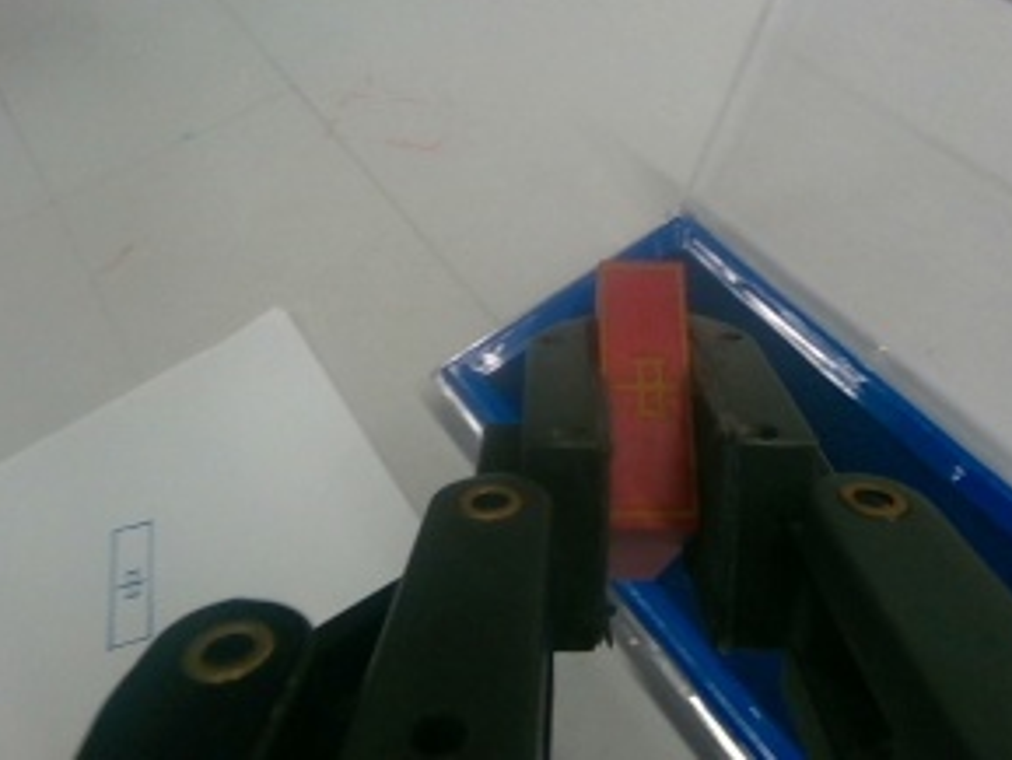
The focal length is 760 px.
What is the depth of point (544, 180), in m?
0.250
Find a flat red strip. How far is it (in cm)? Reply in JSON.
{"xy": [642, 394], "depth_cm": 9.1}
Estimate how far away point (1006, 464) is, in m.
0.188
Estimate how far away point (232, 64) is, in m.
0.295
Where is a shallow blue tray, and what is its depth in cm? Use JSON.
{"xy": [943, 446], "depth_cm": 17.1}
